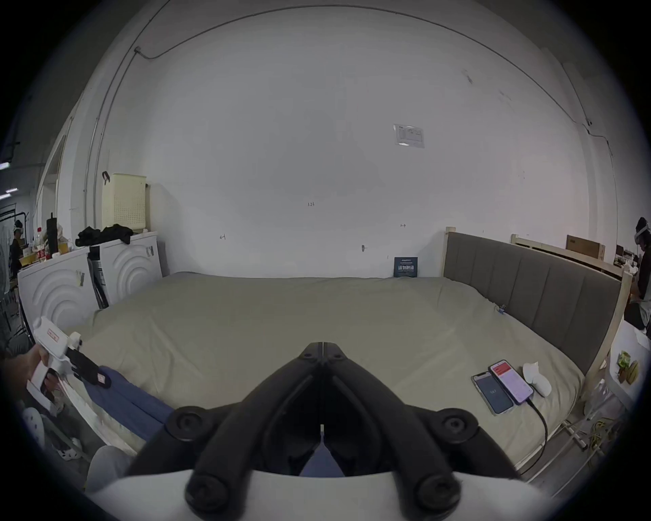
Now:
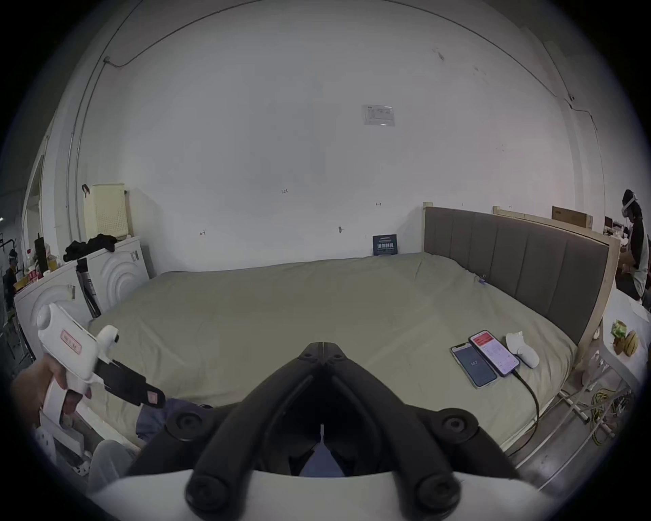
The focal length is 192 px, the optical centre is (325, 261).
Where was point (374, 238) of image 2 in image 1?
[396, 259]
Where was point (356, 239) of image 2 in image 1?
[378, 259]
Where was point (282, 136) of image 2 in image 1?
[313, 148]
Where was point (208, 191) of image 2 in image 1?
[233, 195]
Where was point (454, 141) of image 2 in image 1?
[479, 167]
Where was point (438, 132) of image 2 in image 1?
[464, 157]
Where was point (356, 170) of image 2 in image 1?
[383, 189]
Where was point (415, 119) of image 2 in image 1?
[444, 142]
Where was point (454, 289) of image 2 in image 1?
[475, 317]
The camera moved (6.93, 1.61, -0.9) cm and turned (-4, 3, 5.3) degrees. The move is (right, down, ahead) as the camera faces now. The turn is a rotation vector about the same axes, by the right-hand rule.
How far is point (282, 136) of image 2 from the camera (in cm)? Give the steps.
Same point in image 1: (313, 148)
Lens distortion: too large to triangulate
Depth by eye: about 105.5 cm
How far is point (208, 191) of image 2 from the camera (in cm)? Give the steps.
Same point in image 1: (233, 195)
Lens distortion: too large to triangulate
Depth by eye: about 111.6 cm
